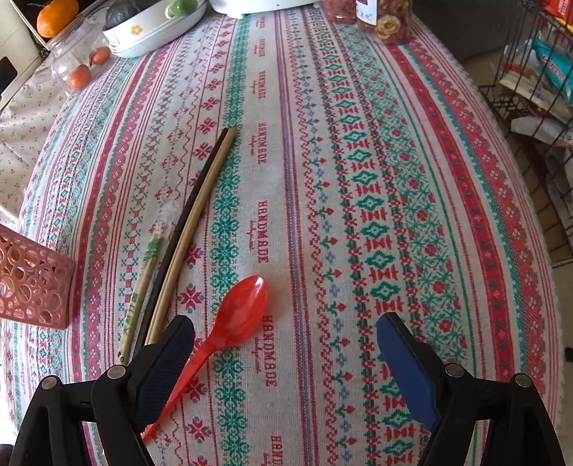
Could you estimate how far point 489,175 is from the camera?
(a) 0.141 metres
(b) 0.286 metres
(a) 0.141 metres
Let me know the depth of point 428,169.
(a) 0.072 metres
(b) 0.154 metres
(b) 0.154 metres
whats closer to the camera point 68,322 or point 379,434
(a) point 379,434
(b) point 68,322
(a) point 379,434
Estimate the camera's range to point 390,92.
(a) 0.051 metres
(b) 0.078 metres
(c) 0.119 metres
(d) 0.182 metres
(d) 0.182 metres
